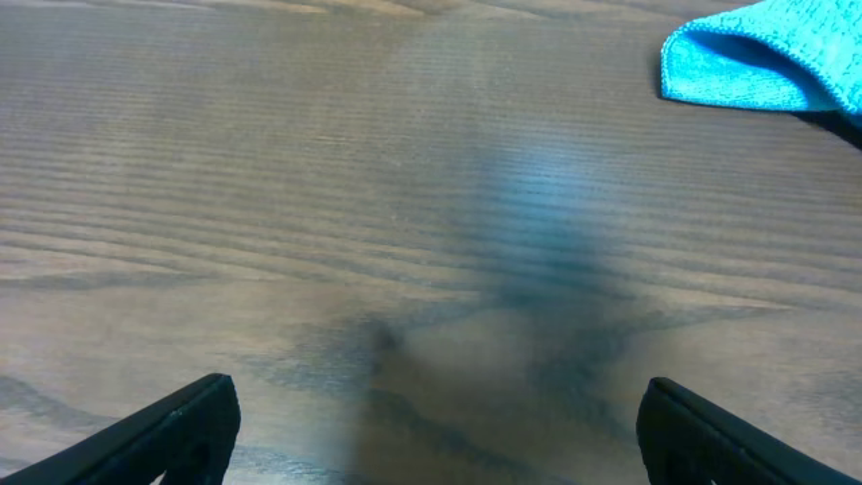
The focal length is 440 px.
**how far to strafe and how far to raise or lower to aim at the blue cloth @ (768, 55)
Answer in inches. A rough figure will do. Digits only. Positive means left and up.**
(-7, 2)

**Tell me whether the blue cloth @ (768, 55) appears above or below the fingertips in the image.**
above

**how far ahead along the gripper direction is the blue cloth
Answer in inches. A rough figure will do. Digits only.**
7

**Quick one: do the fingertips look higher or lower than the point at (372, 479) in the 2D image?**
higher

